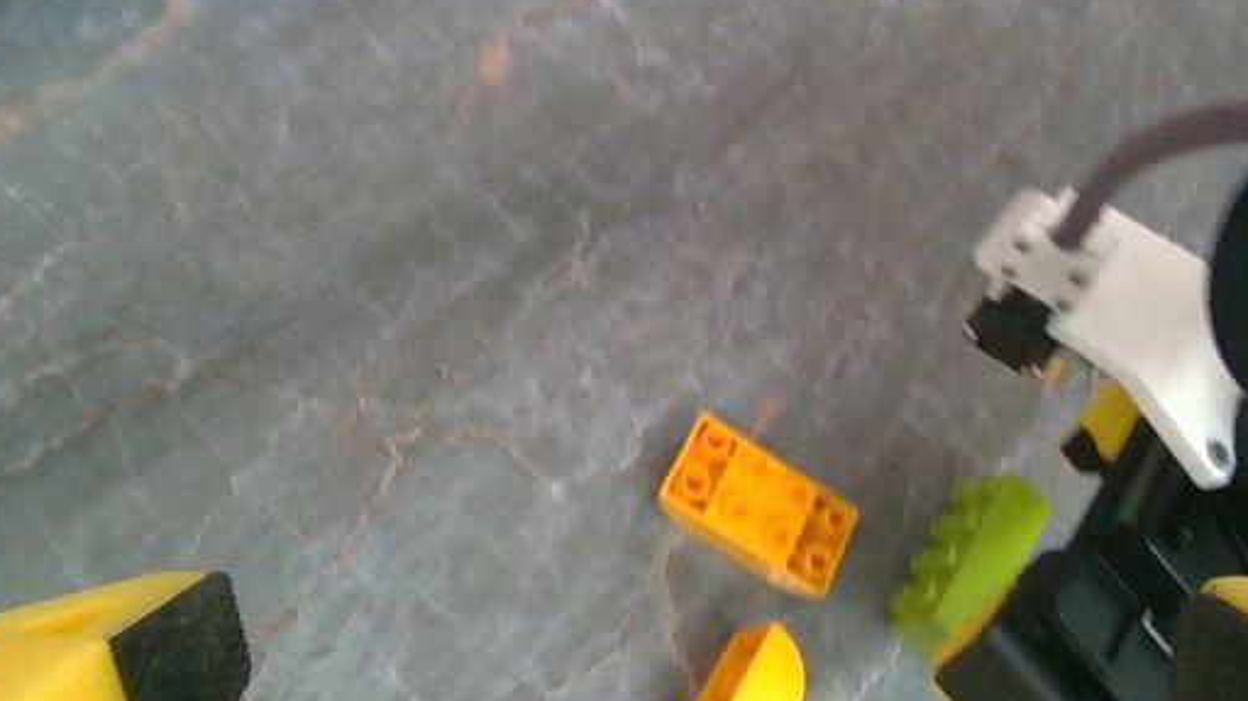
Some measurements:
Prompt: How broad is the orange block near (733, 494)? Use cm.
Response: Roughly 3.5 cm.

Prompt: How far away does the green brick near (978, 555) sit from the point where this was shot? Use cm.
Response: Maybe 32.0 cm.

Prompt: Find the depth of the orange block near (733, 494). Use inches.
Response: It's about 12.2 in away.

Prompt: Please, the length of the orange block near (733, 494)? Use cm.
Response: It's 6.3 cm long.

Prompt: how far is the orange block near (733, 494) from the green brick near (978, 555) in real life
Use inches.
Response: About 3.4 in.

